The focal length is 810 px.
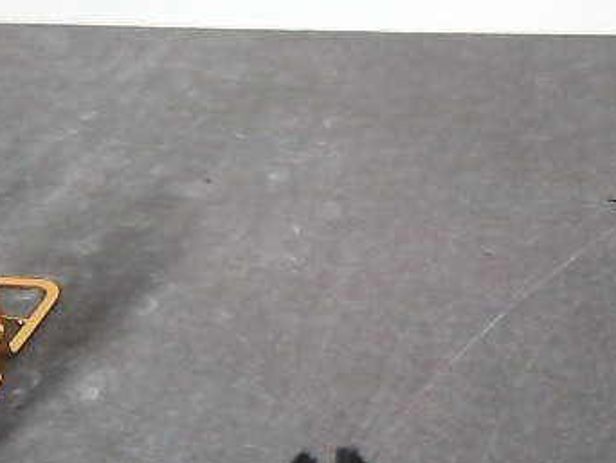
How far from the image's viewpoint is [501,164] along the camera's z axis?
47.9cm

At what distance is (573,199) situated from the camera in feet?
1.443

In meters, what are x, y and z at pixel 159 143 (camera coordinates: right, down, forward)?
(-0.095, -0.056, 0.525)

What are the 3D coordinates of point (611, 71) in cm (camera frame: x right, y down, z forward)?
(22.5, -11.8, 60.8)

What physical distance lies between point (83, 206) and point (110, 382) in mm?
156

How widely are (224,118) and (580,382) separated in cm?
32.5

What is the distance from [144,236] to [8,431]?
0.144 metres

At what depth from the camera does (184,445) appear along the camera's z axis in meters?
0.290

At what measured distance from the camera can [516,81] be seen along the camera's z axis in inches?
23.49

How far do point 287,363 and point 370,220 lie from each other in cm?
12.3

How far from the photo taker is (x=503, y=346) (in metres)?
0.333

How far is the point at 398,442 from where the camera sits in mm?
288

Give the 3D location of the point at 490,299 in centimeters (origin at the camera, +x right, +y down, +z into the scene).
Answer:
(8.2, 3.1, 36.2)

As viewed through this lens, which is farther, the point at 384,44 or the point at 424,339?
the point at 384,44

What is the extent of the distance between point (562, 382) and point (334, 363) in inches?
3.55

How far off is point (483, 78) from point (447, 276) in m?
0.268

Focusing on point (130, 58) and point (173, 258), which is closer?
point (173, 258)

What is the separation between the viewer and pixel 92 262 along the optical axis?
0.402 m

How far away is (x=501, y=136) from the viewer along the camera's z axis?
1.689 ft

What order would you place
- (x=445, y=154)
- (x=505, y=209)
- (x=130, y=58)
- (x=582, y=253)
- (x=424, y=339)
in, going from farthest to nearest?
1. (x=130, y=58)
2. (x=445, y=154)
3. (x=505, y=209)
4. (x=582, y=253)
5. (x=424, y=339)

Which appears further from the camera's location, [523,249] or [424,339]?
[523,249]

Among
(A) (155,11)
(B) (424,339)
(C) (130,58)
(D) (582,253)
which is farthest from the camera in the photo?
(A) (155,11)

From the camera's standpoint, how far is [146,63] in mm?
656
